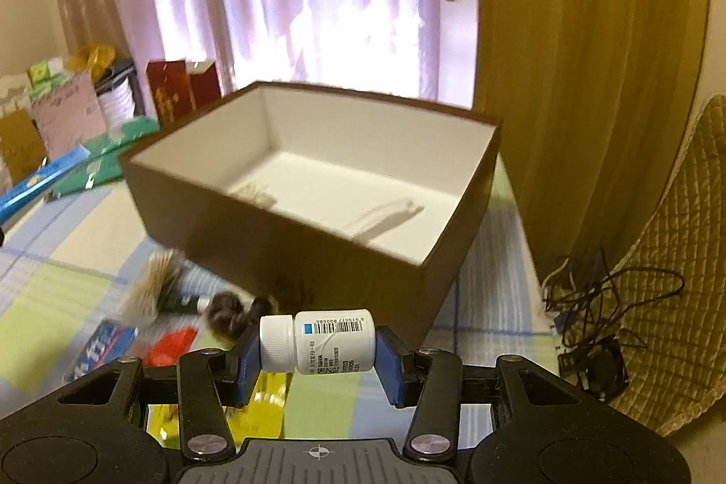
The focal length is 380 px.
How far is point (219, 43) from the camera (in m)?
1.377
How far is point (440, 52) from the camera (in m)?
1.241
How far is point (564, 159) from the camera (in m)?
0.621
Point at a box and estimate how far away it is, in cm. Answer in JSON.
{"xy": [374, 188], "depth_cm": 47.1}
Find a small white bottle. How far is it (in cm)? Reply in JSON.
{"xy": [309, 342], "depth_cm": 12.3}
